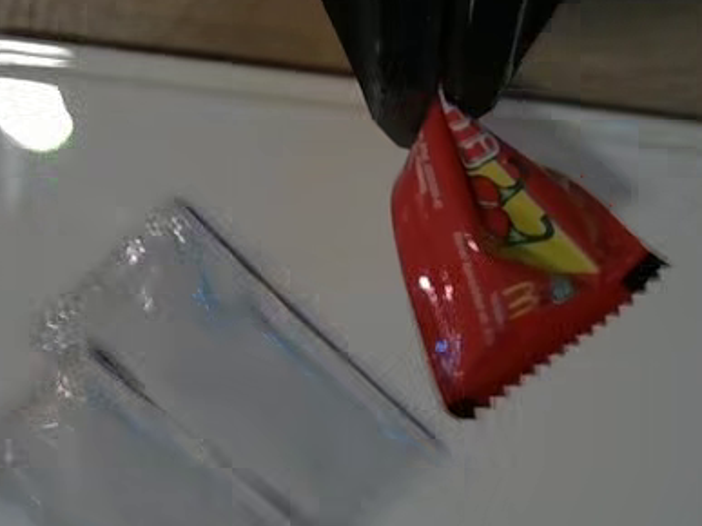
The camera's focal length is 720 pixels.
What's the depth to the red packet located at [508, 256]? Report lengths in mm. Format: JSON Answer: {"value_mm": 75}
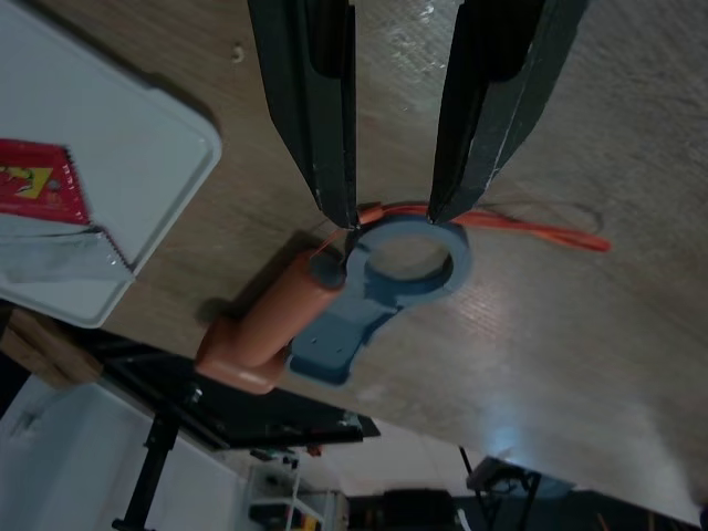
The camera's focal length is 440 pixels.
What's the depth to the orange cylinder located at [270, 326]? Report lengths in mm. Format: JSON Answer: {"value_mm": 276}
